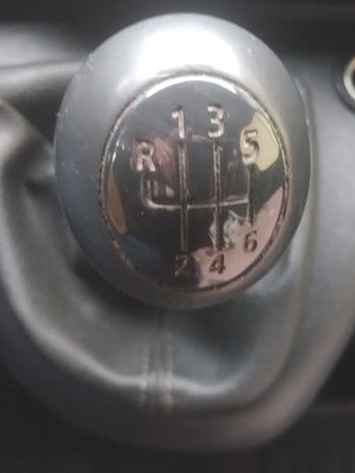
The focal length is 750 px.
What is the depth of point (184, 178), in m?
0.144
